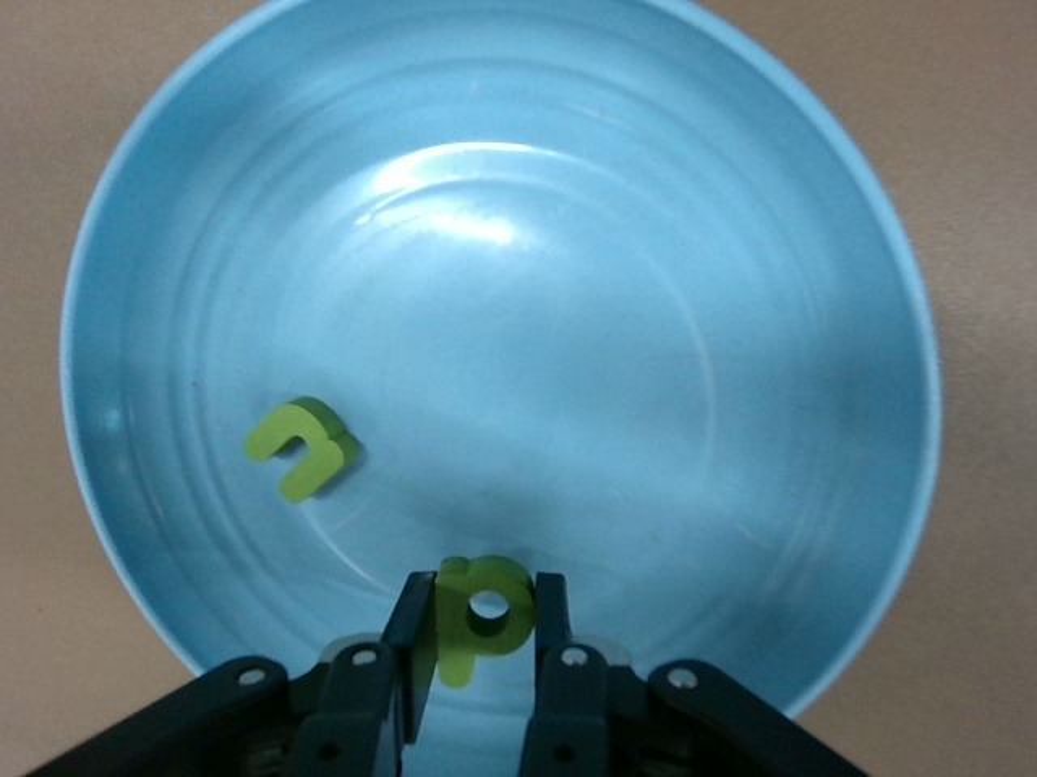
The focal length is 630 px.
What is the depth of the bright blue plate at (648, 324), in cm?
13.9
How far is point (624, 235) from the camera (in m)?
0.15
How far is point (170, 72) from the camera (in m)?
0.16
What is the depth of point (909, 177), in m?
0.14
